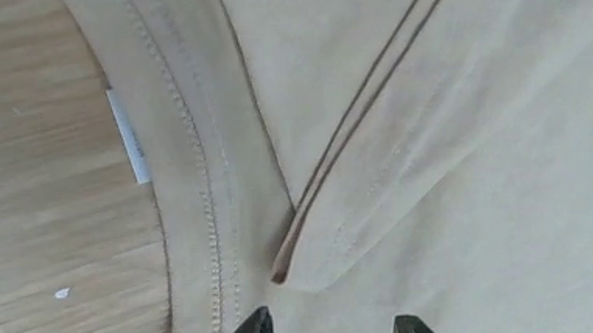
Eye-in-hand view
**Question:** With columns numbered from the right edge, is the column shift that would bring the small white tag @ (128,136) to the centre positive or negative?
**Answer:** negative

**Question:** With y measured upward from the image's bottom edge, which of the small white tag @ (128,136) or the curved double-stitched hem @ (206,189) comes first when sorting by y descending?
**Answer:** the small white tag

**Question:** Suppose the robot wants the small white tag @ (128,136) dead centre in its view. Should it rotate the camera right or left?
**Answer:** left

